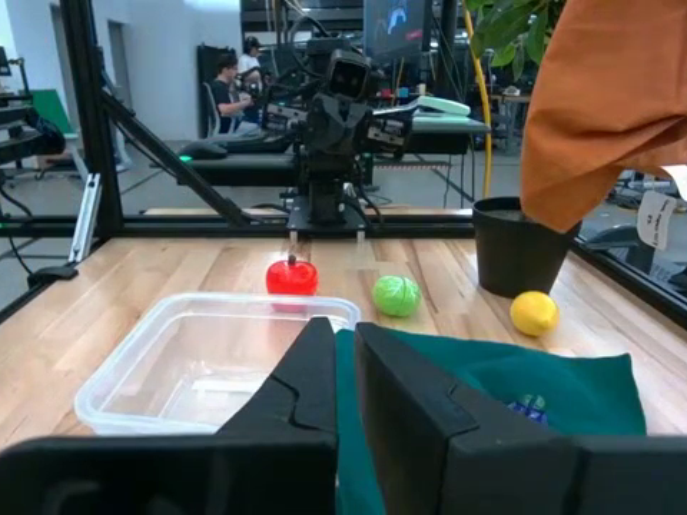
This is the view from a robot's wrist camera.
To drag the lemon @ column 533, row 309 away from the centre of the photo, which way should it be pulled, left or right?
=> right
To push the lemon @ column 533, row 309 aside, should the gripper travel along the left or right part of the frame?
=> right
